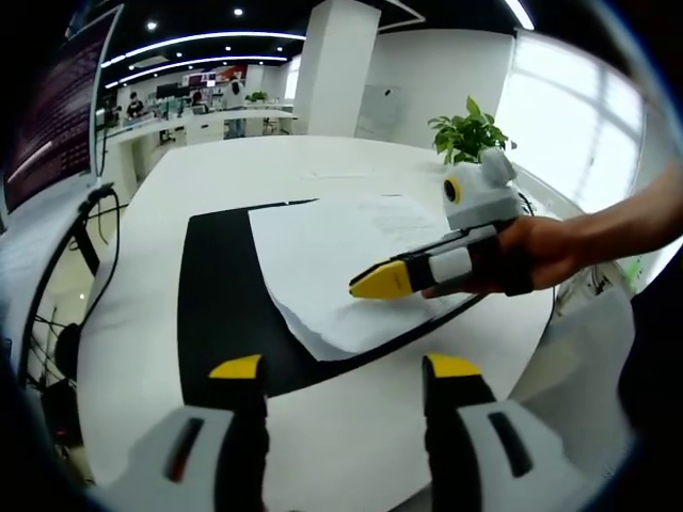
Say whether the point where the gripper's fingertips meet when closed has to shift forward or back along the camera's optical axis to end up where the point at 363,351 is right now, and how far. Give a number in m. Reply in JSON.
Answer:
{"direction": "forward", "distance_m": 0.087}

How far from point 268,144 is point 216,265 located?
2.348 ft

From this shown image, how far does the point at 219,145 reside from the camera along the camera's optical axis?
0.737 m

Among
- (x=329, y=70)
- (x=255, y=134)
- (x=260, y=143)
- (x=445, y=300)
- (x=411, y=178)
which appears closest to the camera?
(x=445, y=300)

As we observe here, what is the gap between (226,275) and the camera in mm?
249

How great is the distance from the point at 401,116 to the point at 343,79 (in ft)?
3.193

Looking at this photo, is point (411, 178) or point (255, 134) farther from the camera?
point (255, 134)

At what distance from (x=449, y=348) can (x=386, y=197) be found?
0.359 m

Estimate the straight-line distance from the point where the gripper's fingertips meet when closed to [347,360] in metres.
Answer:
0.091

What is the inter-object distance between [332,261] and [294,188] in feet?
0.825

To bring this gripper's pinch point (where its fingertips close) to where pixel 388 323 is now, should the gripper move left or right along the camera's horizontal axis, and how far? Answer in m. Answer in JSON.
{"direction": "right", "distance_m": 0.045}

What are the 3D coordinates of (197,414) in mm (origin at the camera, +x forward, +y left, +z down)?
(48, 48, 52)

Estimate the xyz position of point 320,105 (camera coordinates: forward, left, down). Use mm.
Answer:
(2364, 295, -1910)

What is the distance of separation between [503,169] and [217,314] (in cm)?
31.7

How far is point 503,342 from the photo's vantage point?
0.754ft

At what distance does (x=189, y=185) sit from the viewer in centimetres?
43.1

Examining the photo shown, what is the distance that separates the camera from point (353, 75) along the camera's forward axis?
7.305ft

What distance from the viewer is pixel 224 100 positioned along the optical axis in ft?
10.023

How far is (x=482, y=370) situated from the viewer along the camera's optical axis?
198 millimetres

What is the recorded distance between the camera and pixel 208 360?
166 mm

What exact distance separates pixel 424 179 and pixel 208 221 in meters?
0.671

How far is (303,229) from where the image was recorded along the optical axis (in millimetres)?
345

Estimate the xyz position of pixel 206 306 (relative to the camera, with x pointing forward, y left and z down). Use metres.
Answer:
(0.209, 0.151, 0.055)

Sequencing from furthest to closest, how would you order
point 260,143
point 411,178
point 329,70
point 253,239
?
point 329,70 > point 260,143 > point 411,178 > point 253,239

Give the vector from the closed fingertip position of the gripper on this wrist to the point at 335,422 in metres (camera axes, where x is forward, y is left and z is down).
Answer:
(0.032, 0.010, 0.078)

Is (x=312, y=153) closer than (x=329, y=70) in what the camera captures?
Yes
